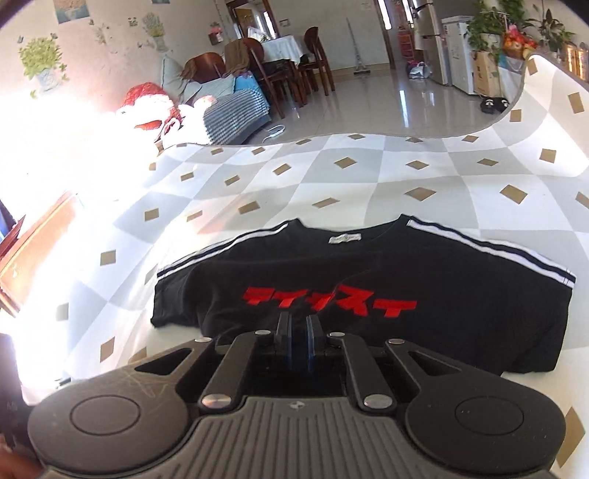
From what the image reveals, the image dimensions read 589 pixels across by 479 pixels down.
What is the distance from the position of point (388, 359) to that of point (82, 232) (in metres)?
0.841

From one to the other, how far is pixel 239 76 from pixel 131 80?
0.871 metres

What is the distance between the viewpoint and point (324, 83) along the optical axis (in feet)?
8.866

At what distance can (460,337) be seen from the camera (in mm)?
209

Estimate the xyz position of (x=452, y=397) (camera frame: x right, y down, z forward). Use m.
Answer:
(0.038, 0.037, 0.049)

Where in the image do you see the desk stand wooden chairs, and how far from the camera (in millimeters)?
(313,55), 2522 millimeters

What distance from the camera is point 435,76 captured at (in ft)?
8.043

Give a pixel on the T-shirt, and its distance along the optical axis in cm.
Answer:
(368, 265), 31.8 cm

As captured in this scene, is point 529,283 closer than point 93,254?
Yes

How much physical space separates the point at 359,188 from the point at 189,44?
2806 millimetres

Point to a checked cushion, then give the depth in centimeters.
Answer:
(235,114), 172.2 centimeters

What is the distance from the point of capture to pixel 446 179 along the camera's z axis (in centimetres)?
44.9

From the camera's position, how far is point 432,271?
27.6 centimetres

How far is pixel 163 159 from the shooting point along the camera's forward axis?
90.2 centimetres

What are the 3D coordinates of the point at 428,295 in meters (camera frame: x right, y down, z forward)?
(0.139, 0.056, 0.256)

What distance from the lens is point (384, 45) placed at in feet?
11.925

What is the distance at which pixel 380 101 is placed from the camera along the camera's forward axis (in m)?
2.245

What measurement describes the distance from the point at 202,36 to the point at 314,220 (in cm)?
319.6

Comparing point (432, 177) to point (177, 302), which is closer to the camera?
point (177, 302)

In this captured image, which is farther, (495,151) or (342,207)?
(495,151)
